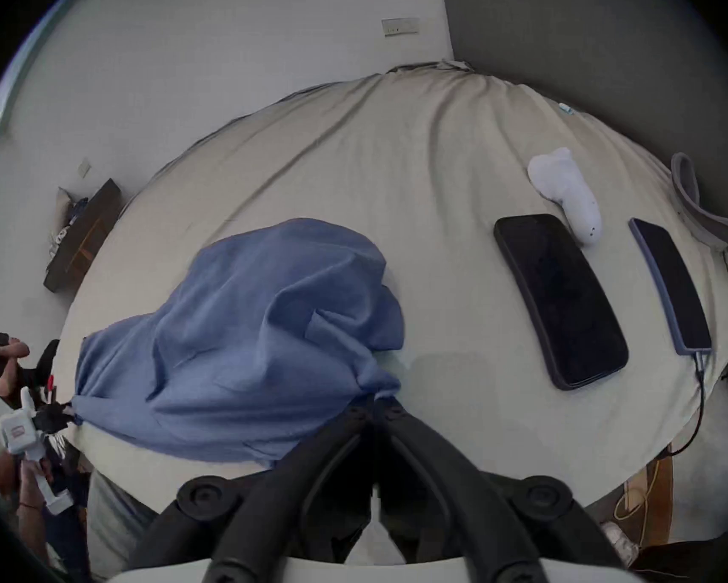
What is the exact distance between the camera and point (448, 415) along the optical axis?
0.125 metres

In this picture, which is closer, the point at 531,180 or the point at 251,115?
the point at 531,180

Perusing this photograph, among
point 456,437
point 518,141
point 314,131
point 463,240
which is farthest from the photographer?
point 314,131

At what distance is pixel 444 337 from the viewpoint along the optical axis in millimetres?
152

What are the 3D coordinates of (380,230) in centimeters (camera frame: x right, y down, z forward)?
(1.5, -5.6, 21.9)

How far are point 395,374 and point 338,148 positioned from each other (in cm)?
35.0

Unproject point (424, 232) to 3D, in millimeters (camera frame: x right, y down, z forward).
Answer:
(53, -53, 206)

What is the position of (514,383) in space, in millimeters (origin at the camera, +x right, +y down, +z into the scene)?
(93, 57, 124)

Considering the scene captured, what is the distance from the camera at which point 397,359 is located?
0.501ft

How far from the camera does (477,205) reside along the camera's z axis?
0.210m

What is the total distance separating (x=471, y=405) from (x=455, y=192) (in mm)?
202

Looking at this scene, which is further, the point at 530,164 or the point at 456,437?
the point at 530,164

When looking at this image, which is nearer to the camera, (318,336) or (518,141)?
(318,336)

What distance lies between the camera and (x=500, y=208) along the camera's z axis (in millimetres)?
201

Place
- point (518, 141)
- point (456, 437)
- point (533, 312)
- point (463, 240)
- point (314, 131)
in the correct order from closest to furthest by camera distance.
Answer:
point (456, 437) → point (533, 312) → point (463, 240) → point (518, 141) → point (314, 131)

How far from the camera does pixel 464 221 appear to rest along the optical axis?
20.3cm

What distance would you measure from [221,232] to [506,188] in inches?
13.99

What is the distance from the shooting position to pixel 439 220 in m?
0.210

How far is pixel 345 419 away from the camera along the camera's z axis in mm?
86

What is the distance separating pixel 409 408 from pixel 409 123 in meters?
0.432

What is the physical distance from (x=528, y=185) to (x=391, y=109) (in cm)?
36.8

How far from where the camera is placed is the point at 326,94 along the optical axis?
724mm

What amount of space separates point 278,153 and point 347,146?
6.21 inches
